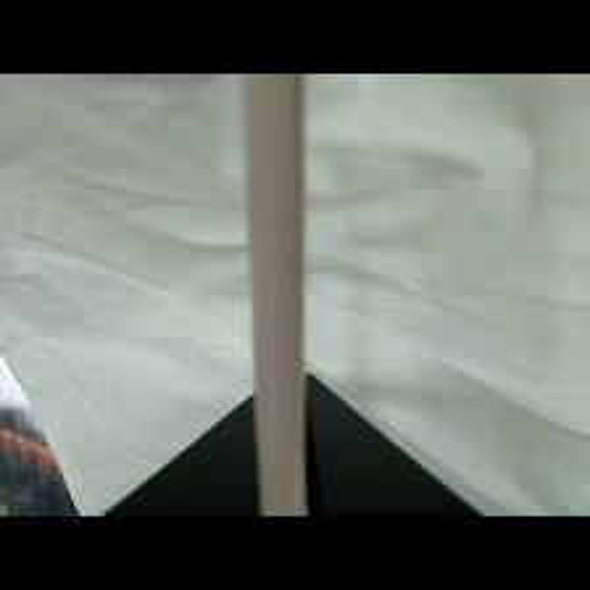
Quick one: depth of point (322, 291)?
About 21.2 cm from the camera.

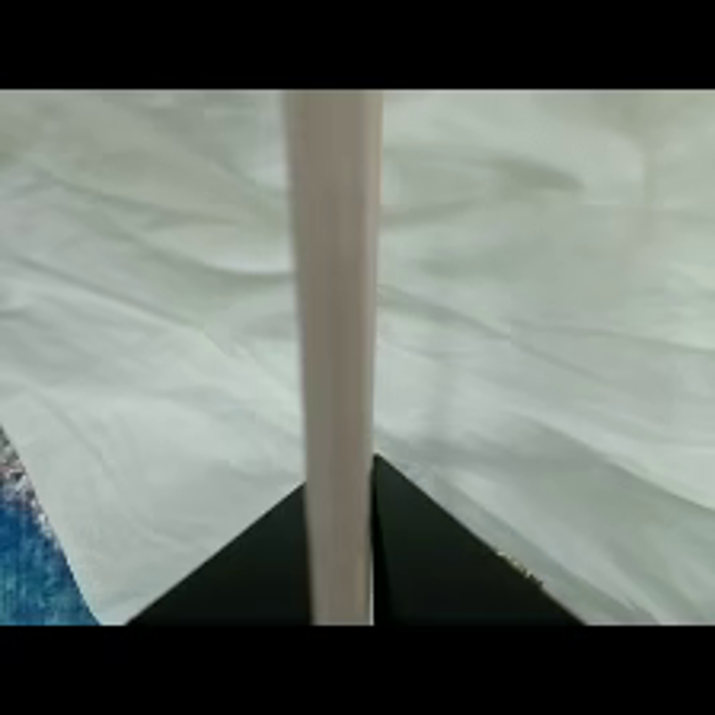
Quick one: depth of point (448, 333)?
About 20.8 cm from the camera.

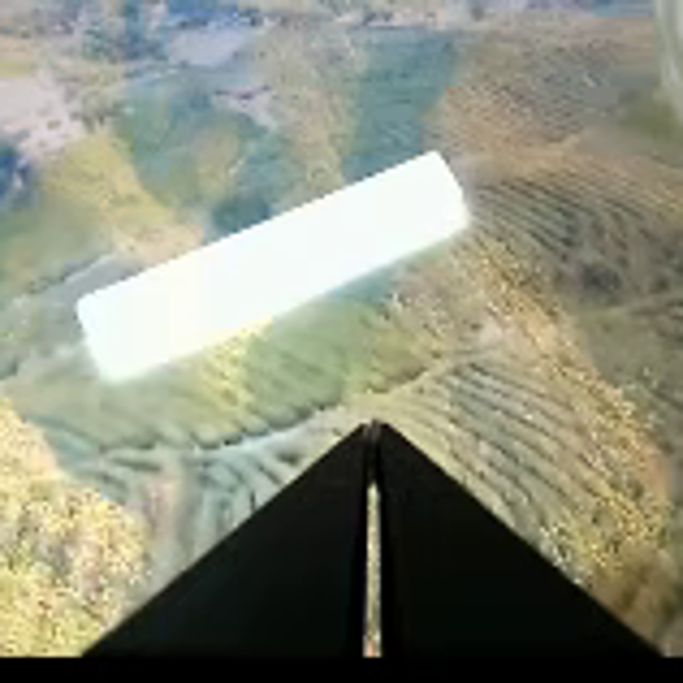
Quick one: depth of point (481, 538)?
About 13.0 cm from the camera.

